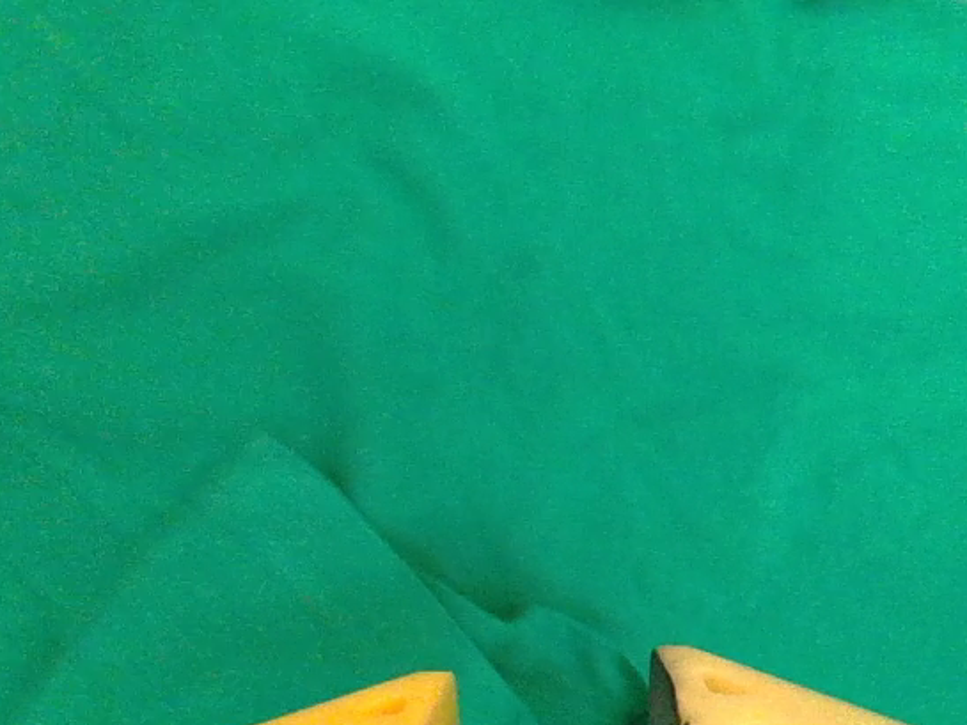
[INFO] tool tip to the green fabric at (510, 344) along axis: 9.9 cm
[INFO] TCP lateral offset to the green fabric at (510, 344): 1.1 cm to the left
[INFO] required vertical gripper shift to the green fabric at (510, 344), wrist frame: 1.4 cm up
